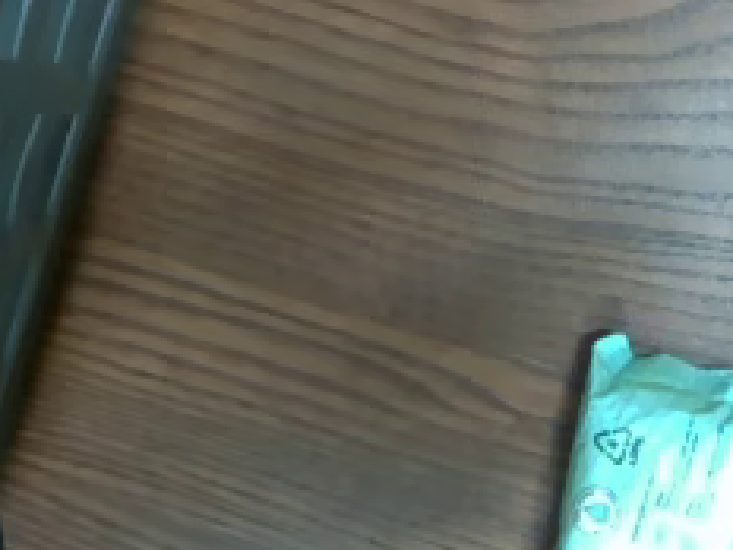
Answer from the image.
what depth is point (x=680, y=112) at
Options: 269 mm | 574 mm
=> 269 mm
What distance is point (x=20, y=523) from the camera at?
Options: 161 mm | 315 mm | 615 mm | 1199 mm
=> 315 mm
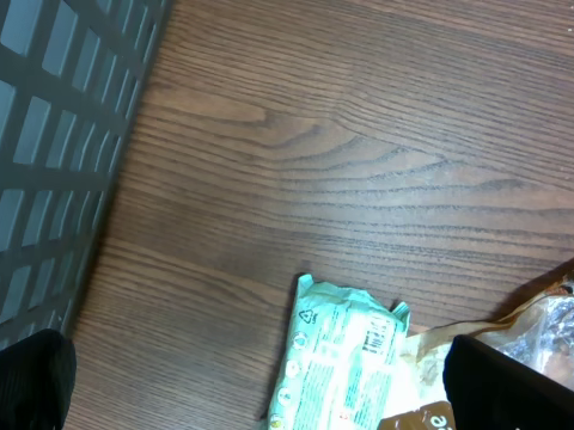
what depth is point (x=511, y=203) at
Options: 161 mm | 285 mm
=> 285 mm
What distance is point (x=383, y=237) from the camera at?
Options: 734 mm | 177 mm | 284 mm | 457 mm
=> 284 mm
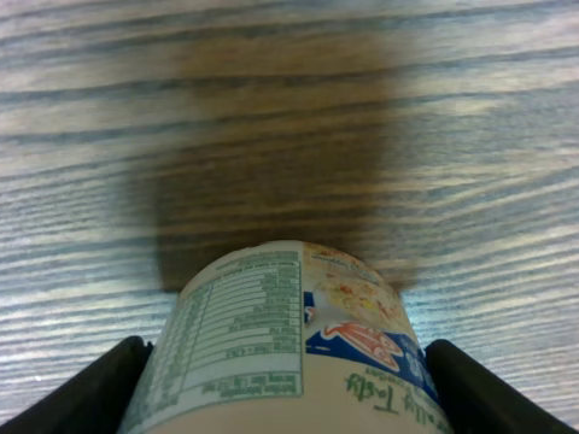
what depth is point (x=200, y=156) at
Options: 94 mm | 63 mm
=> 94 mm
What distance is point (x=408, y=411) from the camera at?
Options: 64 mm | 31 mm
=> 64 mm
